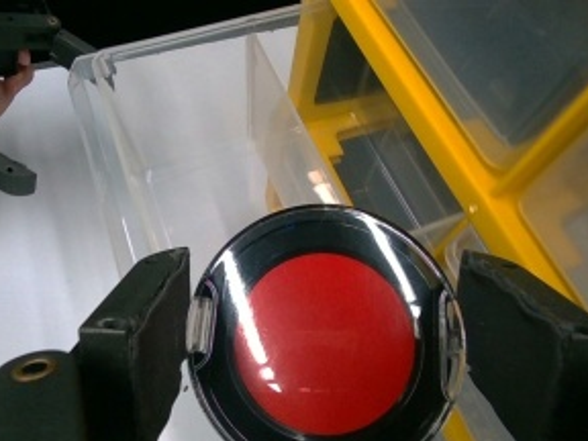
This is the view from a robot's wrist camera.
What's the red disc at (325, 329)'s width? Give it in mm.
Answer: 33 mm
Find the distance between the round black-rimmed disc at (317, 368) and the camera. Give it in mm.
Answer: 82 mm
Estimate how far from the lens the red disc at (325, 329) is. Give it in mm.
Answer: 84 mm
